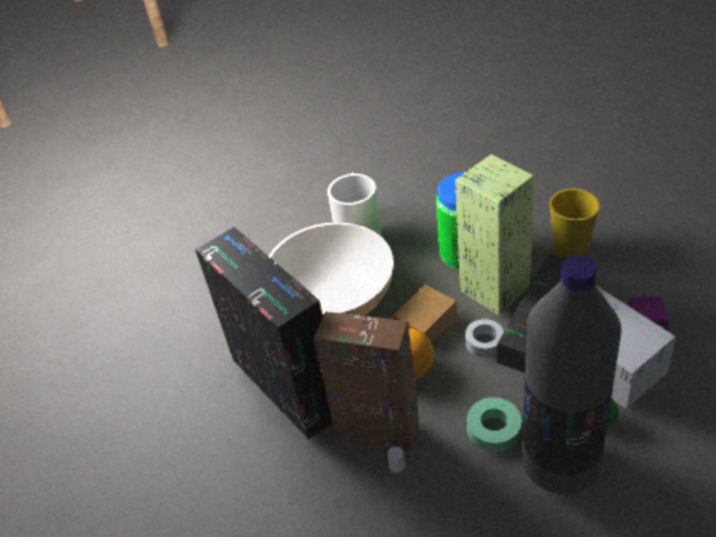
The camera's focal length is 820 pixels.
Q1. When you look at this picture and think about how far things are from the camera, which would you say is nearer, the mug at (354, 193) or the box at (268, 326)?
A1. The box

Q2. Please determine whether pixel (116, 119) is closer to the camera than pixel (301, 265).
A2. No

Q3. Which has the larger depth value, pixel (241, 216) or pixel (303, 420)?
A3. Pixel (241, 216)

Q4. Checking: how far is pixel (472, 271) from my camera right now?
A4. Roughly 1095 mm

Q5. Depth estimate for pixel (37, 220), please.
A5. Roughly 1374 mm

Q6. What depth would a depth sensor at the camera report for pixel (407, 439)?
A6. Roughly 956 mm

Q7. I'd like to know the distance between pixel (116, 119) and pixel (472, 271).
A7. Roughly 839 mm

